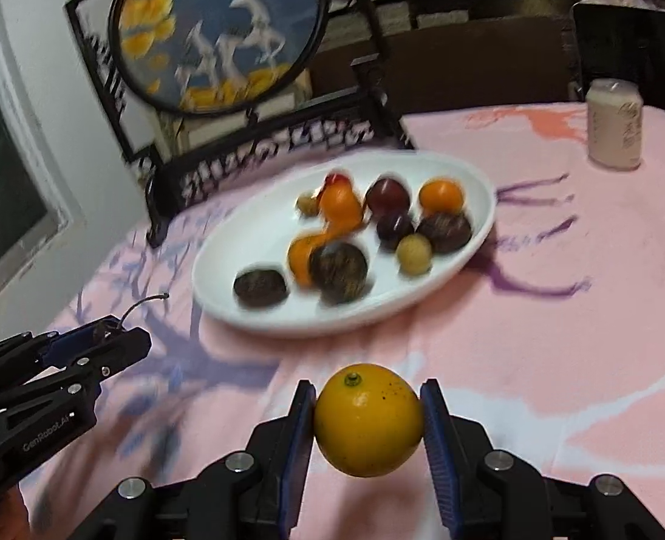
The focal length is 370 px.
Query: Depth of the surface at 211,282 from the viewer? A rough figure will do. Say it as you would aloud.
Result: Thirty centimetres
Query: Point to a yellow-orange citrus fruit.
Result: 367,427
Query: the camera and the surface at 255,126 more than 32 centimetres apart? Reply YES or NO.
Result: YES
